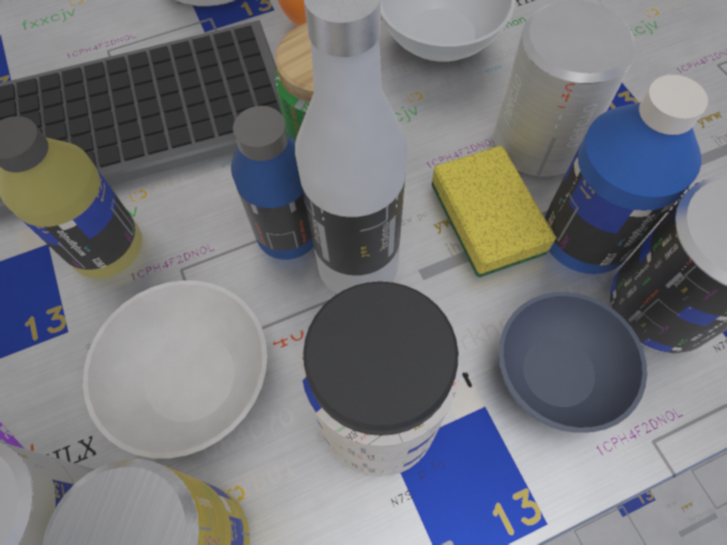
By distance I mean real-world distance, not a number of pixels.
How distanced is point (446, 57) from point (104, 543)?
0.421 m

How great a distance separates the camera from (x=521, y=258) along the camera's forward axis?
16.54 inches

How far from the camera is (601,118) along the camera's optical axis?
1.155 feet

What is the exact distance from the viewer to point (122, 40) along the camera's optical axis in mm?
538

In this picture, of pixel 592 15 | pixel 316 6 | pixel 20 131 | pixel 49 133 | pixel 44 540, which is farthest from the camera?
pixel 49 133

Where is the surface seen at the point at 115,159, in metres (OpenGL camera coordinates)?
(-0.195, 0.089, -0.457)

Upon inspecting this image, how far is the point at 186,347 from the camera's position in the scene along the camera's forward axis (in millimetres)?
402

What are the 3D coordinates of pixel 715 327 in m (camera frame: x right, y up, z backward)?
(0.211, -0.033, -0.348)

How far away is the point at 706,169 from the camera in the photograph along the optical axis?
464 mm

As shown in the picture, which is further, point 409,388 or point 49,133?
point 49,133

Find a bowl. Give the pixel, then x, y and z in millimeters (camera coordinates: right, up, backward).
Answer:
(572, 362), at (142, -61, -393)

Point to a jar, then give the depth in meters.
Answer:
(380,375), 0.248 meters

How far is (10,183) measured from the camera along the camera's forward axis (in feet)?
1.118

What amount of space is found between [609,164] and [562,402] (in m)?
0.155

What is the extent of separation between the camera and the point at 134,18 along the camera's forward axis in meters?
0.550

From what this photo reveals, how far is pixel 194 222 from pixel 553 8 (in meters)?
0.301

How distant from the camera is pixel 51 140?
35.3cm

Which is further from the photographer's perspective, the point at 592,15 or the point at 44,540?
the point at 592,15

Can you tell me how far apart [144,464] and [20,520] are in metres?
0.054

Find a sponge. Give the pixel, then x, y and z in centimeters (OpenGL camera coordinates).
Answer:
(491, 211), at (9.3, 4.5, -42.1)

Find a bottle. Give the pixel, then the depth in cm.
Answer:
(627,176), 33.1 cm
